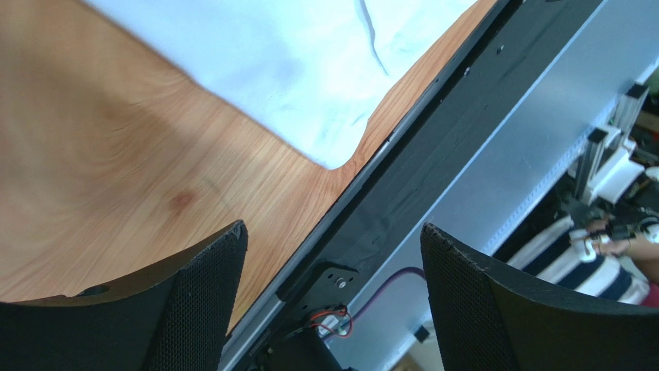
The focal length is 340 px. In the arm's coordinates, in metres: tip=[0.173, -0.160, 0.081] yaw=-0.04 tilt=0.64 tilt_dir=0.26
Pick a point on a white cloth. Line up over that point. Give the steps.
White cloth: at (302, 60)
Where the gripper would land: (258, 153)
Offset right in the picture ≈ 0.032 m
Offset up in the picture ≈ 0.048 m
Picture right, in the arm's axes = (cos(yaw), sin(yaw)) = (cos(-0.04), sin(-0.04)) = (0.999, -0.040)
Picture up, in the arm's axes = (-sin(yaw), cos(yaw)) = (0.040, 0.999)
Move = offset right * picture right + offset up * picture up = 0.032 * (0.999, -0.040) + 0.048 * (0.040, 0.999) = (0.034, 0.047) m
New position = tip + move = (0.173, -0.160) + (0.034, 0.047) = (0.207, -0.113) m
Length of the move = sqrt(0.034^2 + 0.047^2) = 0.058 m
Lined up before the move (within 0.02 m)? 0.058 >= 0.02, so no
